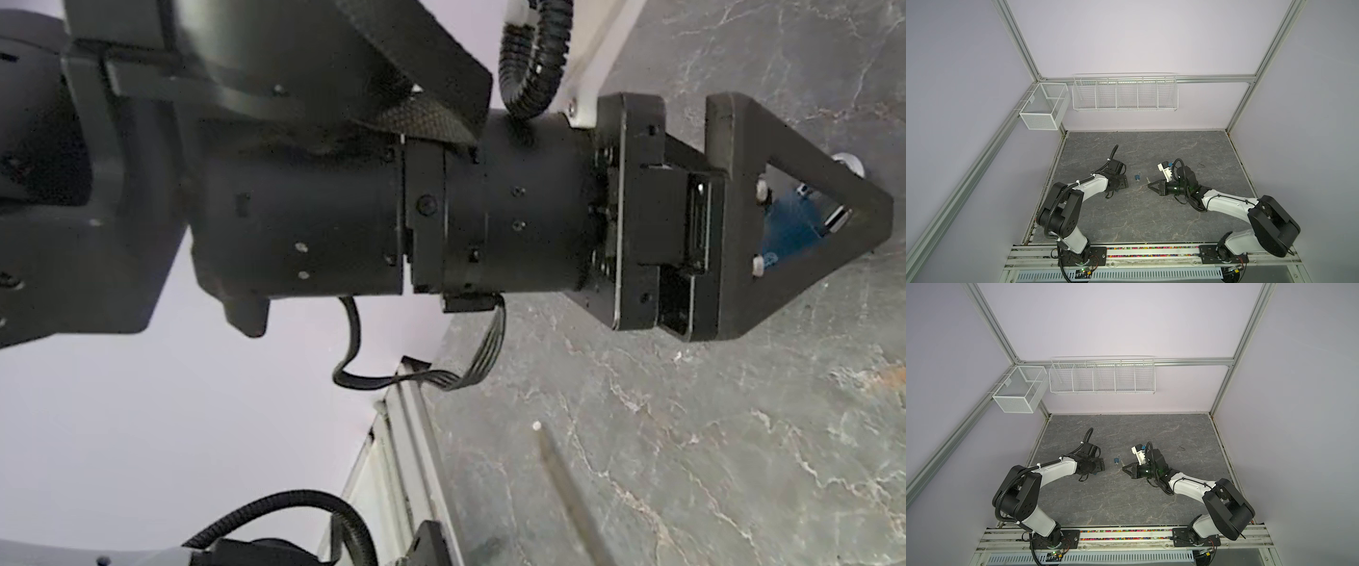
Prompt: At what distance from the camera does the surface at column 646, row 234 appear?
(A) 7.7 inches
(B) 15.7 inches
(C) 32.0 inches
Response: A

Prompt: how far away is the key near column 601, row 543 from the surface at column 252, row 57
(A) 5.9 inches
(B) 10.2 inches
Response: B

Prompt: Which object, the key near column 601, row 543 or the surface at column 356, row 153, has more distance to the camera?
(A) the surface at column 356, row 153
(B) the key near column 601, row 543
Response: B

